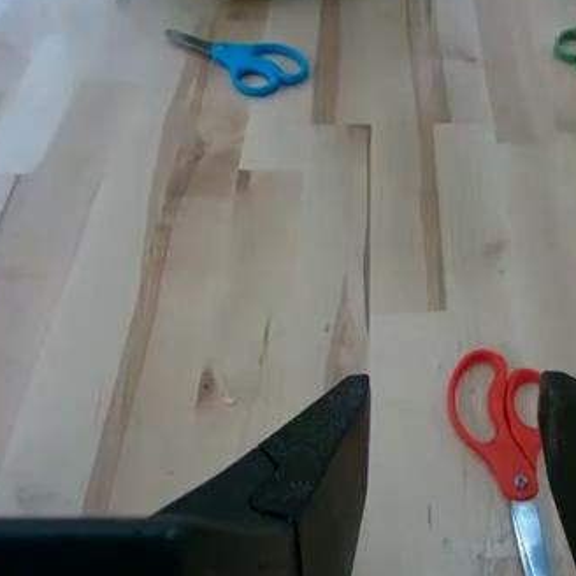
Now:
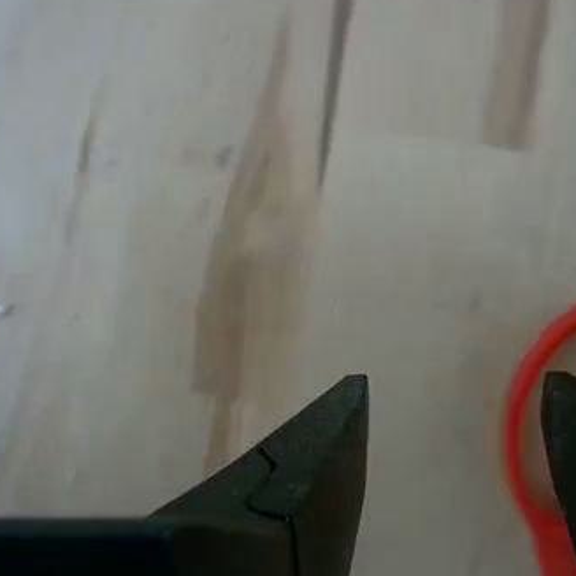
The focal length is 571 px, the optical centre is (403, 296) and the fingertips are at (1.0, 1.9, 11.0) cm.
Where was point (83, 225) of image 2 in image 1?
[267, 360]
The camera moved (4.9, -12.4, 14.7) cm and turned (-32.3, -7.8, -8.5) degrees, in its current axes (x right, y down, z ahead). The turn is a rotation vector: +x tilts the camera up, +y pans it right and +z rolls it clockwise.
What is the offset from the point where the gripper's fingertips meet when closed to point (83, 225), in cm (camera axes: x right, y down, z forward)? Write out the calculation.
Same point in image 1: (267, 360)
Lens distortion: small
Without the rotation = (267, 360) rotated by (32.3, 7.8, 8.5) degrees = (356, 4)
Shift in x = 356 - 83 = 273 px
Pixels from centre = 356 - 403 = -47 px
Depth = (focal length * move right - pixels from centre * move ahead) / shift = (571 * 4.9 - (-47) * 14.7) / 273 = (2797.9 - (-690.9)) / 273 = 3488.8 / 273 = 12.8 cm
Right of the camera = (x - centre x) * depth / focal length = (83 - 403) * 12.8 / 571 = -7.2 cm
Down from the camera = (y - centre y) * depth / focal length = (225 - 296) * 12.8 / 571 = -1.6 cm
Offset = (right, down, depth) - fingertips = (-7.2, -1.6, 12.8) - (1.0, 1.9, 11.0) = (-8.2, -3.5, 1.8) cm
Is that point where the fingertips would close? no
